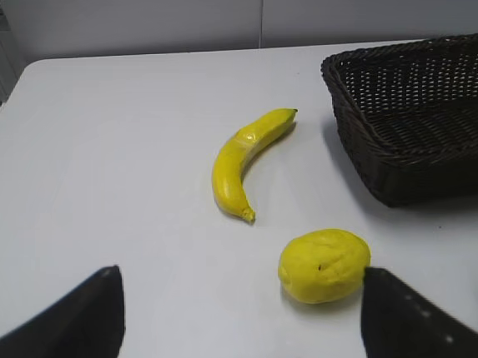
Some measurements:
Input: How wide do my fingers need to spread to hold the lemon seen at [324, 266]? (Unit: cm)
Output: about 8.5 centimetres
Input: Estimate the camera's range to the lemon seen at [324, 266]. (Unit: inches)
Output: about 14.0 inches
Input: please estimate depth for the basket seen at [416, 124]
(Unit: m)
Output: about 0.549 metres
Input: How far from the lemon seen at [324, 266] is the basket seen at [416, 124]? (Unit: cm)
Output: about 29.7 centimetres
